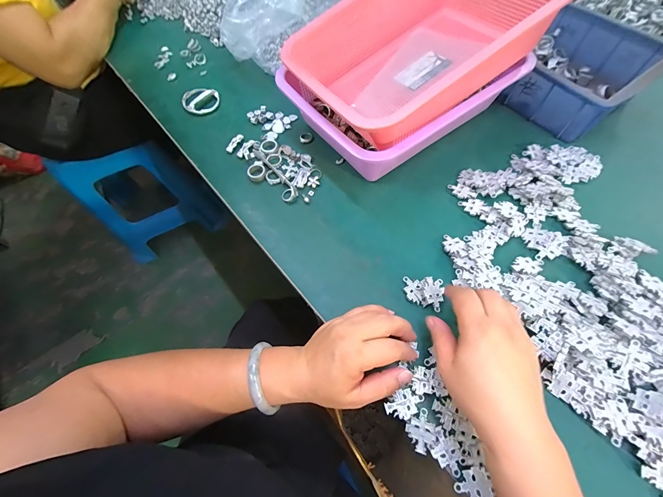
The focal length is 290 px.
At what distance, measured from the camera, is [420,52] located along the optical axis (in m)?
0.420

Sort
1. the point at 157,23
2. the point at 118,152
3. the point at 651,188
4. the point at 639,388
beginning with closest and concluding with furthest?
the point at 639,388 < the point at 651,188 < the point at 157,23 < the point at 118,152

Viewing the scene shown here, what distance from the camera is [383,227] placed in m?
0.374

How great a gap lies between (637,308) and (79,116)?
102.9 centimetres

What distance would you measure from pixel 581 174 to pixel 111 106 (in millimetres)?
965

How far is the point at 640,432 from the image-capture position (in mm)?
249

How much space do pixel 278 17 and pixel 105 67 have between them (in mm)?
480

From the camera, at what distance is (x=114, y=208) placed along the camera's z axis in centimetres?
122.2

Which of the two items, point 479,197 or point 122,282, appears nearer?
point 479,197

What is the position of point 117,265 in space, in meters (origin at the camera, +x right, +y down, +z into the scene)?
(-0.868, 0.069, 1.177)

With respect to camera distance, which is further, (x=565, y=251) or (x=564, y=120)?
(x=564, y=120)

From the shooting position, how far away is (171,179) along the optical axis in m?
1.003

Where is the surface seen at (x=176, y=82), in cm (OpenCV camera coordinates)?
(-28.3, -30.2, 52.8)

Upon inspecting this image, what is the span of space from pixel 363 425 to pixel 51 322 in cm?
118.9

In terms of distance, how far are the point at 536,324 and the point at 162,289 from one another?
1197mm

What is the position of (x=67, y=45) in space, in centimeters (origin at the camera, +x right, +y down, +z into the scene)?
(-46.6, -35.9, 51.1)

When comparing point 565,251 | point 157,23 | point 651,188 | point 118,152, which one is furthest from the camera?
point 118,152

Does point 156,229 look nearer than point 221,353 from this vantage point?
No

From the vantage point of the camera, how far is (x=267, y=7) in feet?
1.515

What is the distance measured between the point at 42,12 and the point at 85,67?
0.606 feet

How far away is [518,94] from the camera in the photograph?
43.0 cm

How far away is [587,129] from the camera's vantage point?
0.400 m

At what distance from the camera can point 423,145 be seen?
1.364ft
